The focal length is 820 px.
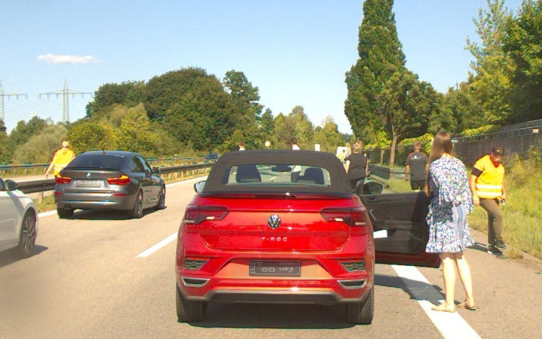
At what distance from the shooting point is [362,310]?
720 centimetres

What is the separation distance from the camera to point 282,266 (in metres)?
6.94

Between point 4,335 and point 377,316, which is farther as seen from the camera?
point 377,316

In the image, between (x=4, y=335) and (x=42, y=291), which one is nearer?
(x=4, y=335)

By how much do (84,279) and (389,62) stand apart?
2180 inches

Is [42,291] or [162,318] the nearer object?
[162,318]

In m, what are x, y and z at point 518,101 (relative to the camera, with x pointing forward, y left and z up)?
(34.36, -10.56, 2.74)

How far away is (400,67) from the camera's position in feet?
211

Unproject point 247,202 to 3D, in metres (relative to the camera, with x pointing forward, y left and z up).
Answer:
(6.93, 0.20, -0.26)

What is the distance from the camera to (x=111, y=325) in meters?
7.32

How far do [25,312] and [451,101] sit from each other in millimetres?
46075

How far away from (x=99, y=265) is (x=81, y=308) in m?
3.14

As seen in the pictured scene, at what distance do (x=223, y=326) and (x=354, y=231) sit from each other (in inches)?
52.7

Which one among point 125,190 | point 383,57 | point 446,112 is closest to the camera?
point 125,190

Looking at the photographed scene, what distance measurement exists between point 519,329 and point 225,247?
8.85ft

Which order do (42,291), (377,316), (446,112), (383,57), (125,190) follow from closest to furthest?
(377,316) < (42,291) < (125,190) < (446,112) < (383,57)

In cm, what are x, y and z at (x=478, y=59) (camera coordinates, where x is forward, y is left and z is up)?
(4142, -1062, 537)

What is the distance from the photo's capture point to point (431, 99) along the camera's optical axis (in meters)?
52.3

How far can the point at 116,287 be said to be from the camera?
30.8 ft

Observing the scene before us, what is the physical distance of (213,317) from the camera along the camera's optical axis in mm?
7248

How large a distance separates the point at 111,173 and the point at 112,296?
31.1 ft

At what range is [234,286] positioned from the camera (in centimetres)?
678

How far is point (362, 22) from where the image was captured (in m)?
65.0
